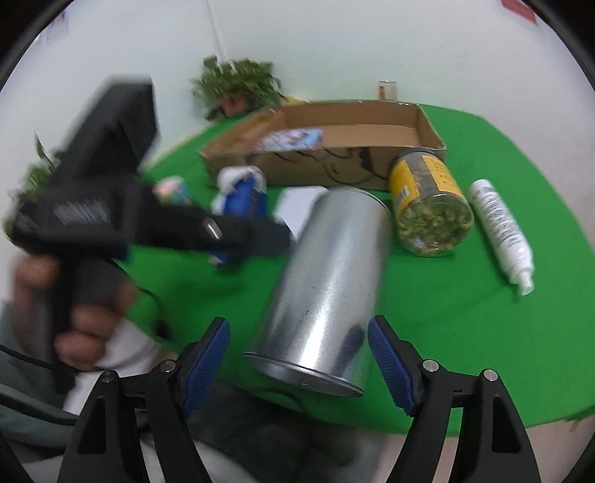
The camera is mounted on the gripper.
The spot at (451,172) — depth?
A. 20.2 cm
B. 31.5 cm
B.
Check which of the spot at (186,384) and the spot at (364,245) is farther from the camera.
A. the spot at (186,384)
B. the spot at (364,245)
B.
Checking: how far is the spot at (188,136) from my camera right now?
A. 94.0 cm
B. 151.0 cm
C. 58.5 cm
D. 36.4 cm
A.
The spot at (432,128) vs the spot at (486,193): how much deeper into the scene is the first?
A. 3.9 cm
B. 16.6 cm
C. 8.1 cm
C.
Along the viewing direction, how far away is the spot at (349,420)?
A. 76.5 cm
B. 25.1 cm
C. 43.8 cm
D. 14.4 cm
D.
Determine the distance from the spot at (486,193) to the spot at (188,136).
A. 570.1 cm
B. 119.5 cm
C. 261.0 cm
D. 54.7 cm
B.
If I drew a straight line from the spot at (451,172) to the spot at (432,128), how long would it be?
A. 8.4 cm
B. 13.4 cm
A.
